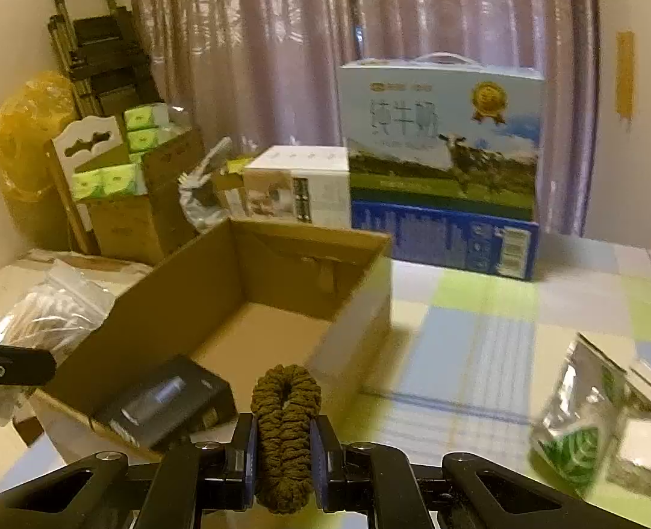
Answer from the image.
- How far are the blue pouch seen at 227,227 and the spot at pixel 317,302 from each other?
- I can't tell, because I don't see any blue pouch.
- Give the depth of the spot at pixel 237,247 relative to the camera.
- 22.4 inches.
- please estimate depth for the silver-green foil pouch
- 13.6 inches.
